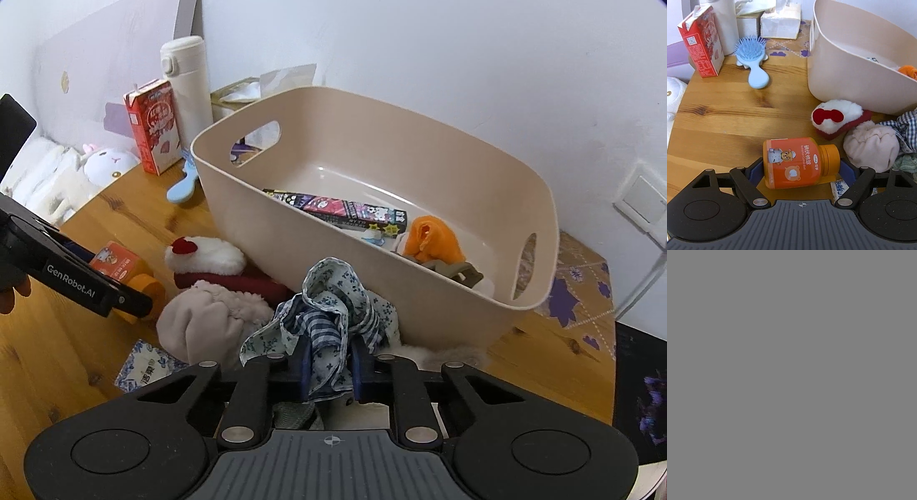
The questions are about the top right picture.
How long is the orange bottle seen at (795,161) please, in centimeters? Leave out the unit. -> 7.1
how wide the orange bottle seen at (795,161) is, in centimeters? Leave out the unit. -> 4.6
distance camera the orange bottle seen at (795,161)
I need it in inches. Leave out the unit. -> 5.0
